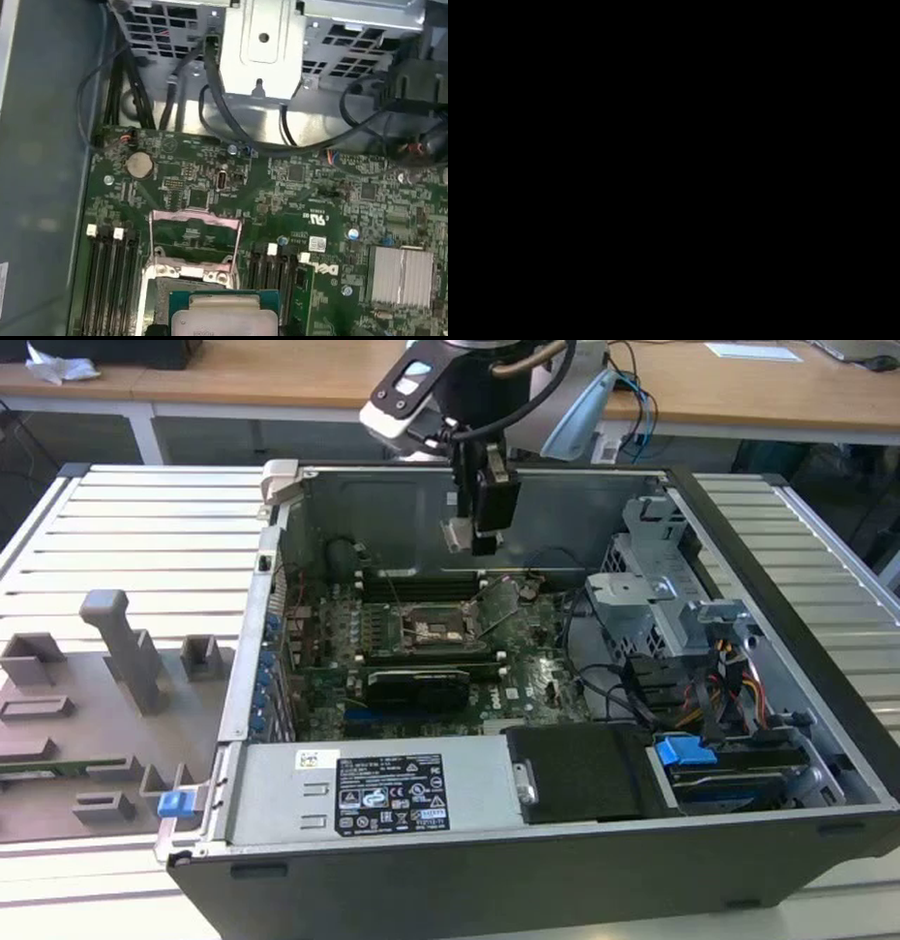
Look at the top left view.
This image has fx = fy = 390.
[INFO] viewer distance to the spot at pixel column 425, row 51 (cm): 24
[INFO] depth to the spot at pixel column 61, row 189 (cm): 25
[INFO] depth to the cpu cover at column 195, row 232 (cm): 30
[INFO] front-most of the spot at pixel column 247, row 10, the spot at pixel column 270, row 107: spot at pixel column 247, row 10
